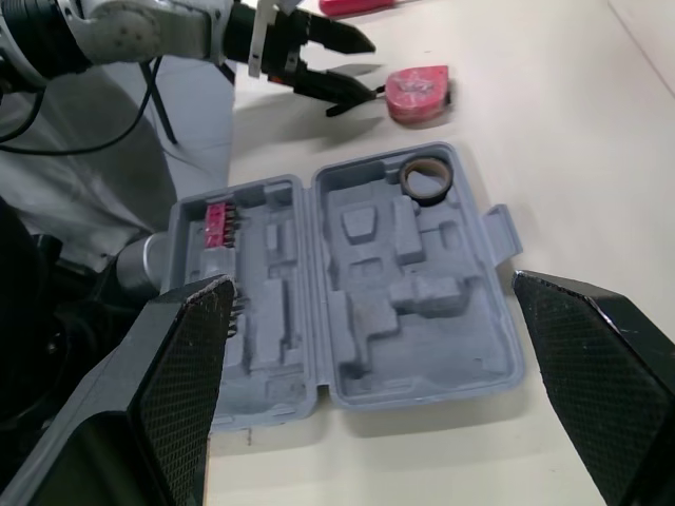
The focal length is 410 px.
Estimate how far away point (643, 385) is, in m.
0.06
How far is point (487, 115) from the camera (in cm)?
36.9
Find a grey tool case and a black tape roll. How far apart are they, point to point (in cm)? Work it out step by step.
Grey tool case: at (373, 300), depth ≈ 29.6 cm
Black tape roll: at (425, 166), depth ≈ 34.0 cm
Difference across the image ≈ 11.6 cm
Depth difference = 34.0 − 29.6 = 4.4 cm
Straight-line distance = √(difference across the image² + depth difference²) = √(11.6² + 4.4²) = 12.4 cm
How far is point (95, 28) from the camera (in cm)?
32.1
